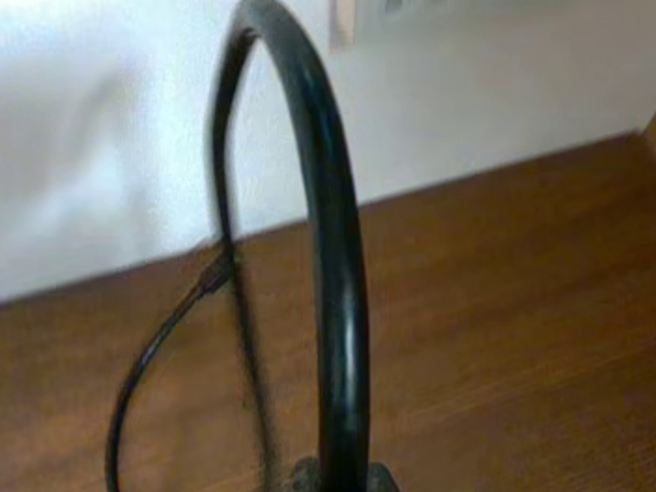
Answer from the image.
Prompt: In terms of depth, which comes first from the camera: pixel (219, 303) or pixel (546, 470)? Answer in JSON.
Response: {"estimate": "pixel (546, 470)"}

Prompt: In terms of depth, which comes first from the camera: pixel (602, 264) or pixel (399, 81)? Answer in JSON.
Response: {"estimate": "pixel (399, 81)"}

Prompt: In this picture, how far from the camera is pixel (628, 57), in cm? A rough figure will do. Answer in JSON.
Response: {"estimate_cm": 35}

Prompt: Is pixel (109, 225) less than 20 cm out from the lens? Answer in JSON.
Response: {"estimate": false}

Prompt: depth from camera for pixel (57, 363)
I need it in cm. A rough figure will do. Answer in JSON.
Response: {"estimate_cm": 33}

